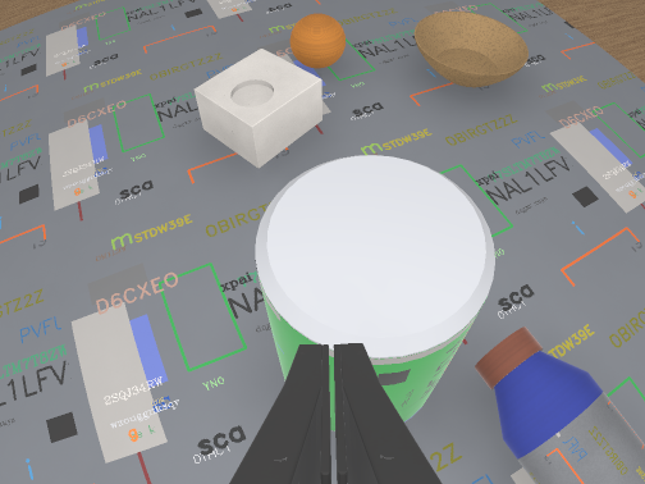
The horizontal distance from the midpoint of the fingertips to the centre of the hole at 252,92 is 0.217 meters.
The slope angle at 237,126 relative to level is 89°.
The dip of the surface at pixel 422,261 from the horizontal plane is 0°.
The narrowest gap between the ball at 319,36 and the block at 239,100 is 0.027 meters.
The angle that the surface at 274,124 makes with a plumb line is 0°.
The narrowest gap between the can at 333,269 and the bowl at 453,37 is 0.174 meters.
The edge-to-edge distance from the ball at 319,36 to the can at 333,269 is 0.185 meters.
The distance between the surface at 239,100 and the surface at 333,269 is 0.195 meters.
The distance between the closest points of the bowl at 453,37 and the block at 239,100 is 0.086 meters.
